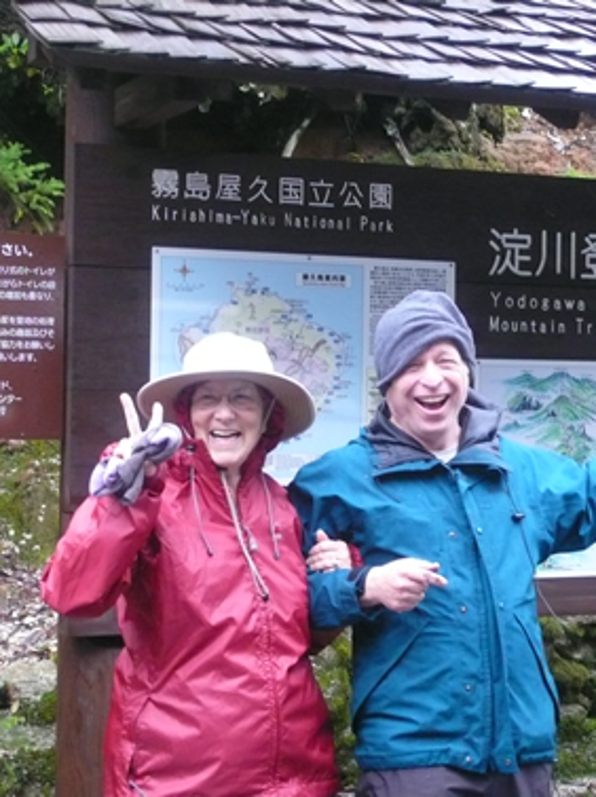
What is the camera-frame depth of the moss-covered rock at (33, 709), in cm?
600.8
